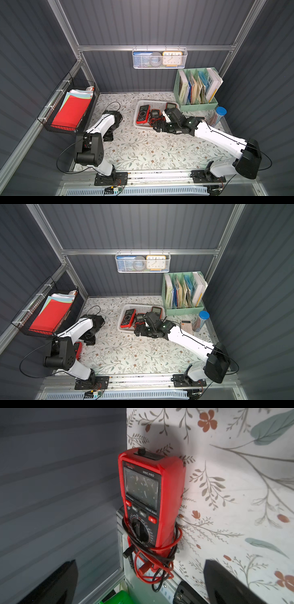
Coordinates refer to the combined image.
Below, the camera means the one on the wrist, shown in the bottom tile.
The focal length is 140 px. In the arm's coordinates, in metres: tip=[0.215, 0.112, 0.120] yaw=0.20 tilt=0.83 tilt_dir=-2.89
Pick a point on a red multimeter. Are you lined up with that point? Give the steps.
Red multimeter: pixel (146, 504)
Where the gripper would land, going straight down: (208, 502)
Error right in the image ≈ -0.054 m
Error up in the image ≈ -0.006 m
Image right, in the arm's axes = (cos(yaw), sin(yaw)) = (cos(0.20), sin(0.20)) = (0.980, 0.199)
Image up, in the arm's axes = (-sin(yaw), cos(yaw)) = (-0.199, 0.980)
Move = error right * image right + error up * image up = -0.054 * (0.980, 0.199) + (-0.006) * (-0.199, 0.980) = (-0.052, -0.017) m
Goal = tip + move = (0.215, 0.112) + (-0.052, -0.017) = (0.163, 0.095) m
Length of the move = sqrt((-0.052)^2 + (-0.017)^2) = 0.055 m
Lined up (within 0.02 m)? 0.055 >= 0.02, so no
